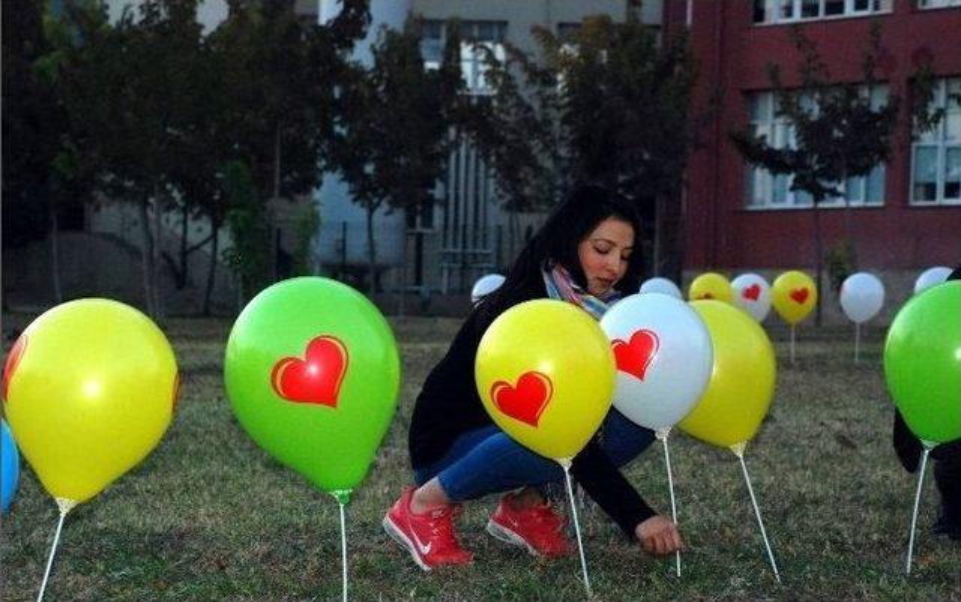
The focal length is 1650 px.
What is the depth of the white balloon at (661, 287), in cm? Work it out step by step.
Endpoints: (639, 289), (682, 296)
True size ~ 32.8 cm
Size in the image = sqrt((682 - 639)**2 + (296 - 289)**2) = 44 px
Distance = focal length * true size / size in the image = 1650 * 32.8 / 44 = 1230.0 cm
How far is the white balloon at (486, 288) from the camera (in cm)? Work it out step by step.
Endpoints: (470, 299), (505, 276)
True size ~ 32.0 cm
Size in the image = sqrt((505 - 470)**2 + (299 - 276)**2) = 42 px
Distance = focal length * true size / size in the image = 1650 * 32.0 / 42 = 1257.1 cm
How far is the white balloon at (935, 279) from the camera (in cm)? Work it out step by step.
Endpoints: (913, 287), (953, 269)
True size ~ 33.3 cm
Size in the image = sqrt((953 - 913)**2 + (287 - 269)**2) = 44 px
Distance = focal length * true size / size in the image = 1650 * 33.3 / 44 = 1248.7 cm
